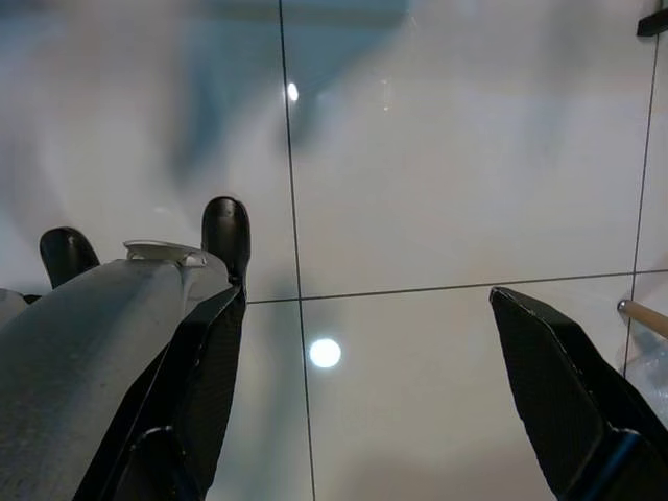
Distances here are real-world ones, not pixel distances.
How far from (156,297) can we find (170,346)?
5.20 inches

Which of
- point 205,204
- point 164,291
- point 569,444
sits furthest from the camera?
point 205,204

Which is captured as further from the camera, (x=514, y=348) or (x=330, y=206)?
(x=330, y=206)

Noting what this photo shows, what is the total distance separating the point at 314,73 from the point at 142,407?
1.896 ft

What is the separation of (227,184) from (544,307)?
55.4cm

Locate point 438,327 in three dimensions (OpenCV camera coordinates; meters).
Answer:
(0.168, 0.137, 0.684)

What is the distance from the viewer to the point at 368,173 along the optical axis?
2.002 feet

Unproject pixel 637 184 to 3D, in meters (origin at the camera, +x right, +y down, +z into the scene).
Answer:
(0.485, -0.093, 0.676)

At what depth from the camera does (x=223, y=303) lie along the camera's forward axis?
99 millimetres

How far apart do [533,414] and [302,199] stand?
1.783ft

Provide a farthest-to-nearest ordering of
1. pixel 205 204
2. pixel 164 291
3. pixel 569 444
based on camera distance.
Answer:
pixel 205 204, pixel 164 291, pixel 569 444

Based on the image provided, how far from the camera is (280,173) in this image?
0.60m

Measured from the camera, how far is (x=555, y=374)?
0.271ft

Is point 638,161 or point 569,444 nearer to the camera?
point 569,444

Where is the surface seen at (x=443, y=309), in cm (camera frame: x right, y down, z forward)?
(17.4, 10.8, 68.0)

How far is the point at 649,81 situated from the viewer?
64.7 cm

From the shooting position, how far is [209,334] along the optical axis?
8.5 centimetres

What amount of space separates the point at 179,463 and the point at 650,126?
81.8cm

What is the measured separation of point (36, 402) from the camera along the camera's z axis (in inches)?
4.59

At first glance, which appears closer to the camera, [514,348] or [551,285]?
[514,348]

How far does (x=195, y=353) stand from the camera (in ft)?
0.26

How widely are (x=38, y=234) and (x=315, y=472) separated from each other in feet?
1.85

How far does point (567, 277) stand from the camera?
2.266 ft
